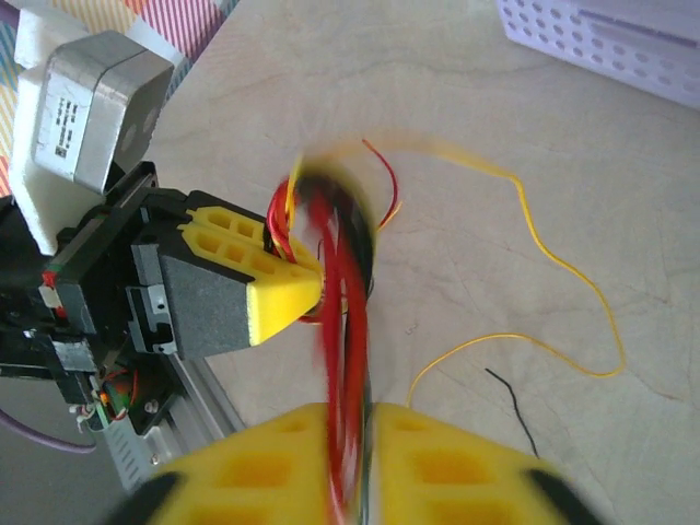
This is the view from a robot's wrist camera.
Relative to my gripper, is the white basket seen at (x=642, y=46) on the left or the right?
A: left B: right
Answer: B
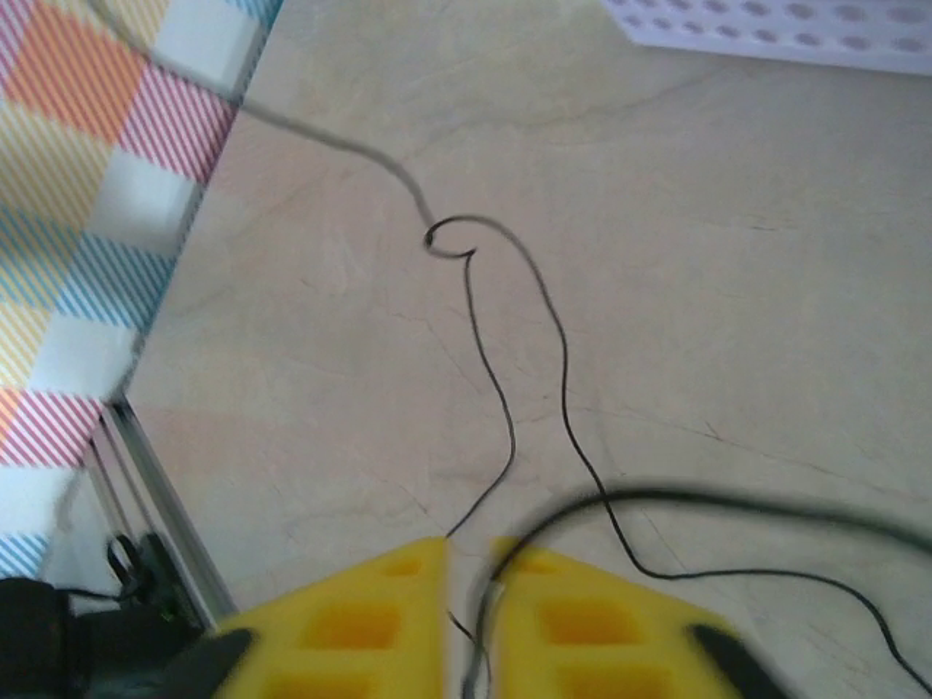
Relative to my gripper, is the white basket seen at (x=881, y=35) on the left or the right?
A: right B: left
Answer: A
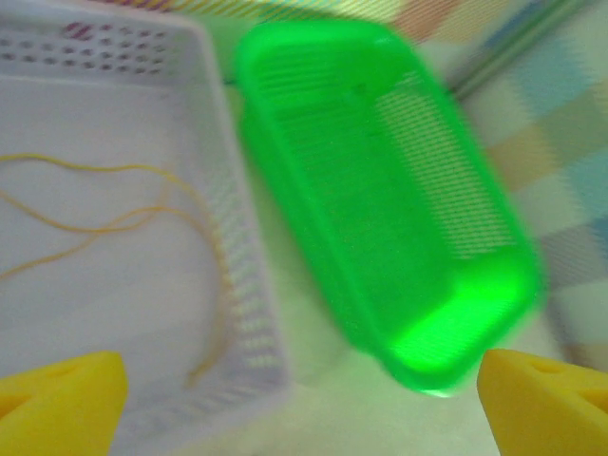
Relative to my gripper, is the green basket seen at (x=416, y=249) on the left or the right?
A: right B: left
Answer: A
